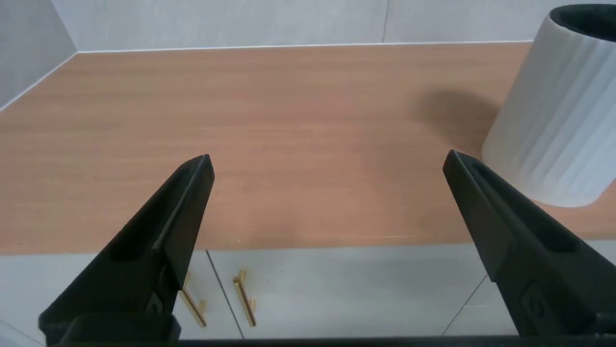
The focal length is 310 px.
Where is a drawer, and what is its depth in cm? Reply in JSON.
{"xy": [375, 290], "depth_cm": 45.4}
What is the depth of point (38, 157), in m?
0.47
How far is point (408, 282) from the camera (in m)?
0.44
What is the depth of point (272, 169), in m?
0.44
